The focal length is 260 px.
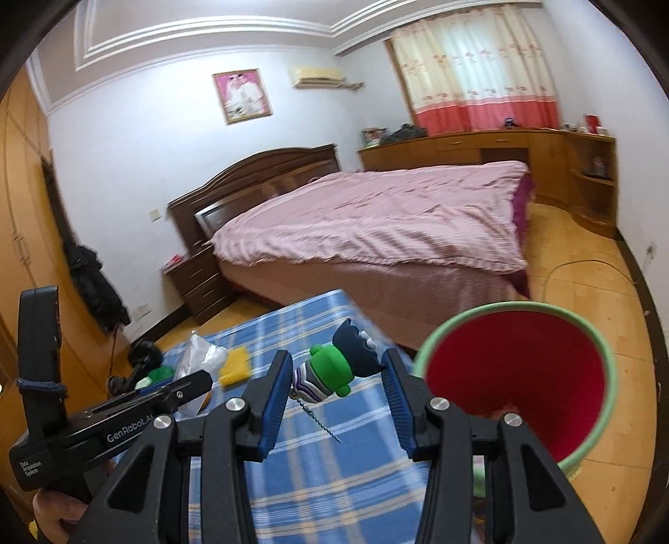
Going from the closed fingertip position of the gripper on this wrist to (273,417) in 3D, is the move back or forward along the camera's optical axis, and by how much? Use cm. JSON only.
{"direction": "back", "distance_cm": 5.1}

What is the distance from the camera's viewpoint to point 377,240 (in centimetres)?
86.1

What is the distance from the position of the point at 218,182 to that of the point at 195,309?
1169 mm

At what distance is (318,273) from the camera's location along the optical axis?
1039 millimetres

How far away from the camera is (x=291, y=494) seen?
0.641ft

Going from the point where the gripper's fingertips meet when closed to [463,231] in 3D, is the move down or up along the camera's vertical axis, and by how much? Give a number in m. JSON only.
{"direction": "up", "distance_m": 0.208}

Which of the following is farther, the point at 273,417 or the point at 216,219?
the point at 216,219

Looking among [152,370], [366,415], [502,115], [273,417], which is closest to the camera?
[273,417]

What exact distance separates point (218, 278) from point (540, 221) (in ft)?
9.057

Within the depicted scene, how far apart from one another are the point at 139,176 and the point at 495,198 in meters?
2.473

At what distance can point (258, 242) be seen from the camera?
1454mm

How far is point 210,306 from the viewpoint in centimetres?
188.3

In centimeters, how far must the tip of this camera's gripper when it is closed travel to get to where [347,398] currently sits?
18.5

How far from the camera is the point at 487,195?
88.3 centimetres

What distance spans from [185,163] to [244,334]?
214.3 cm

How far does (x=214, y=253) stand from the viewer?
6.009ft

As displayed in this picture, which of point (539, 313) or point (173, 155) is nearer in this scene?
point (539, 313)

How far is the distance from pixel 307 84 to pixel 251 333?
3.282 meters

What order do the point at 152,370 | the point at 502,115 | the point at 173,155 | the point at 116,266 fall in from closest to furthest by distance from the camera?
1. the point at 152,370
2. the point at 116,266
3. the point at 173,155
4. the point at 502,115

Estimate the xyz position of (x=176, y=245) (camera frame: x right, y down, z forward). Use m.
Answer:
(-1.390, -0.403, 1.916)

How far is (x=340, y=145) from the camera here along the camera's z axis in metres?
3.050

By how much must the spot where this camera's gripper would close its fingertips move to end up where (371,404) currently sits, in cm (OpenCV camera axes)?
(3.9, 9.3, 14.1)

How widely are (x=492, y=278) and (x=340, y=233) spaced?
615mm

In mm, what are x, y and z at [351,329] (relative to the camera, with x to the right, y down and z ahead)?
(7, 18, 121)

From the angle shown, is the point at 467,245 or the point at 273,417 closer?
the point at 273,417

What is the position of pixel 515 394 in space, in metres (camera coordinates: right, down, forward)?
(0.316, 0.182, 0.344)

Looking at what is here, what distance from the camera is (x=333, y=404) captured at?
0.948 ft
